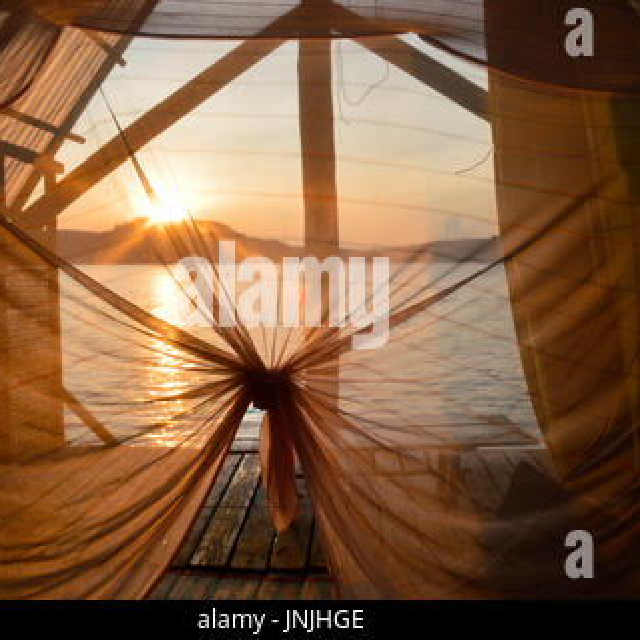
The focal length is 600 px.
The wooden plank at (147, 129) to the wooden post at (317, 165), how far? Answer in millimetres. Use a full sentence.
The distance separating the wooden plank at (147, 129) and the wooden post at (317, 165) is roughly 982 mm.
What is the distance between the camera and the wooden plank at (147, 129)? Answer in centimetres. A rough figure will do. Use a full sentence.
Relative to the camera, the wooden plank at (147, 129) sits at a depth of 336 cm.
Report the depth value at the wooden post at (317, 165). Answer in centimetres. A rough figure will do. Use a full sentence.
From where the picture was taken, the wooden post at (317, 165) is about 341 cm away.
